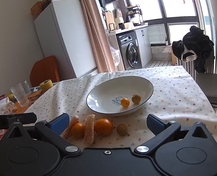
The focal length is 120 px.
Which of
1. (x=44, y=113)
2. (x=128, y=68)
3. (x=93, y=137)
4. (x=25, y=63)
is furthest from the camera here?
(x=128, y=68)

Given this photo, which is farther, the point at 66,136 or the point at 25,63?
the point at 25,63

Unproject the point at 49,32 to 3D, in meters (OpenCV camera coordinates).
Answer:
(-0.629, -0.591, 1.074)

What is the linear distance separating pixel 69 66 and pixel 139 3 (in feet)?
7.960

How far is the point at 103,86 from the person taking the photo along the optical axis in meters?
0.434

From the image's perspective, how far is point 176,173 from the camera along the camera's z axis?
36mm

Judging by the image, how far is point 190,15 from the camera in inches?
69.24

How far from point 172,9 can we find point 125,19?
116.7 centimetres

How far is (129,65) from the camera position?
76.03 inches

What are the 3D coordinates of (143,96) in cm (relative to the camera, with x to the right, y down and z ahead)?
(10.4, 2.6, 34.5)

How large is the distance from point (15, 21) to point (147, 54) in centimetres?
254.9

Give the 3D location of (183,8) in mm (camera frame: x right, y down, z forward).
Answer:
(1580, -1667, 1750)

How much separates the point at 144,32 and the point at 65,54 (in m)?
1.927

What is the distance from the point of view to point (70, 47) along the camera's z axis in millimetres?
1091

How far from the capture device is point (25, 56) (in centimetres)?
117.4

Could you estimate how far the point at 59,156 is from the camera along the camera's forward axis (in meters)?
0.049

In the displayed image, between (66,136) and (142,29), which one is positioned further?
(142,29)

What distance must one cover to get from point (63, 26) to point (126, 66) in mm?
1149

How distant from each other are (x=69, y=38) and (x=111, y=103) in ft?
3.158

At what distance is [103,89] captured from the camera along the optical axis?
1.408 feet

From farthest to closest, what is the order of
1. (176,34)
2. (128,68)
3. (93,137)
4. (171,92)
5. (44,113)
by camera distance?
(176,34), (128,68), (44,113), (171,92), (93,137)

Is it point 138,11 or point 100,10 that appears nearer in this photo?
point 100,10

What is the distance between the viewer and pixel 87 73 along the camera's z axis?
51.04 inches
